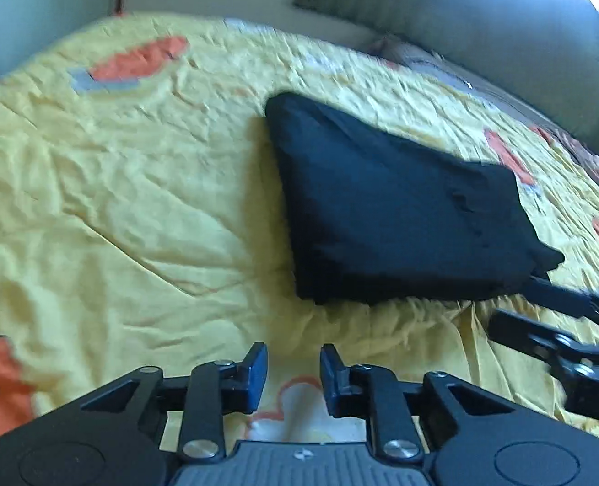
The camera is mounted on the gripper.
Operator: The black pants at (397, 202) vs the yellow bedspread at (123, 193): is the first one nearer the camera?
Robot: no
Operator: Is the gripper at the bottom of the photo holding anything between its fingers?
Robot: No, its fingers are open and nothing is held between them.
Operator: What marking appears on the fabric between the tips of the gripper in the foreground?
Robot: A pale shape with a red outline
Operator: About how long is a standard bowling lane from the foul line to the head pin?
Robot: It is 60 feet long, or about 18.3 meters.
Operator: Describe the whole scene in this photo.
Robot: A folded piece of black cloth lies on a wrinkled yellow sheet with red and pale patterns. An open black gripper reaches in from the bottom, and part of another black mechanical device shows at the right edge. A grayish surface is visible in the background at the top.
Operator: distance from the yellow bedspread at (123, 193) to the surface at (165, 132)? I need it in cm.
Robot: 8.5 centimetres
